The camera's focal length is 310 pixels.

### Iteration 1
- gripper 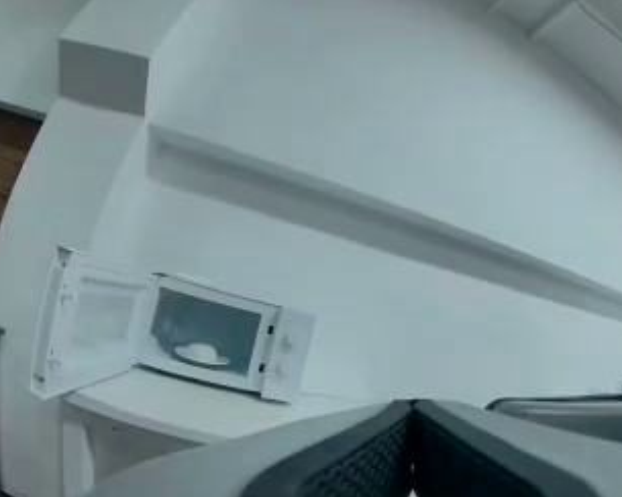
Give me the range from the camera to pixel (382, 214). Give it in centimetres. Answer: 130.2 cm

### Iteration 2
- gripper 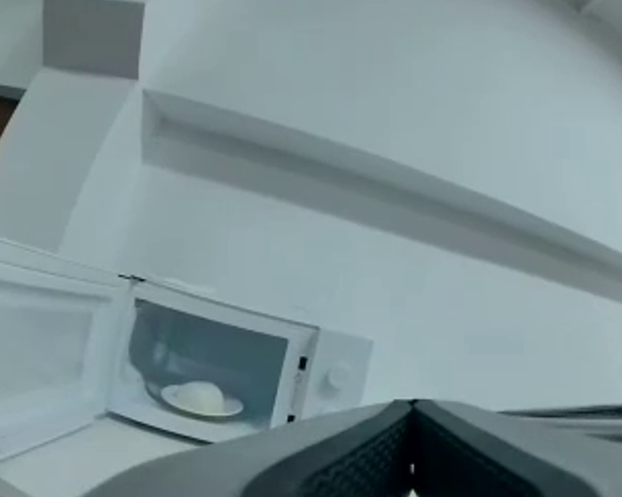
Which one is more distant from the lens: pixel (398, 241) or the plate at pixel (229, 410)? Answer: Pixel (398, 241)
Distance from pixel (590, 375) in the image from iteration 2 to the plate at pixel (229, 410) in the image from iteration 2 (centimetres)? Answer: 132.2 cm

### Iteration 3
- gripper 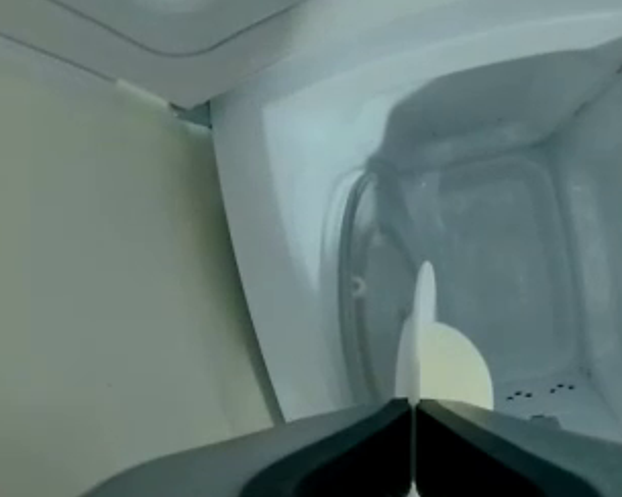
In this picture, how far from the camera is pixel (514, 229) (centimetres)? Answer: 29.4 cm
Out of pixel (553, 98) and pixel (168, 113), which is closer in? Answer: Pixel (168, 113)
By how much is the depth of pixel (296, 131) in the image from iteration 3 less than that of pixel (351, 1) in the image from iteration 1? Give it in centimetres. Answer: 116.3 cm
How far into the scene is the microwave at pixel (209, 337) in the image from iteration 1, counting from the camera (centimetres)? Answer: 87.3 cm
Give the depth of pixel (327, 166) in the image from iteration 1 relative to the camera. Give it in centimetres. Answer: 113.7 cm
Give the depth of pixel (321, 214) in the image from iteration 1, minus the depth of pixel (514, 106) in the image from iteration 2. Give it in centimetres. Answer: 37.1 cm
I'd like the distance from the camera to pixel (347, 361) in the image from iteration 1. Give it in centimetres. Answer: 118.6 cm
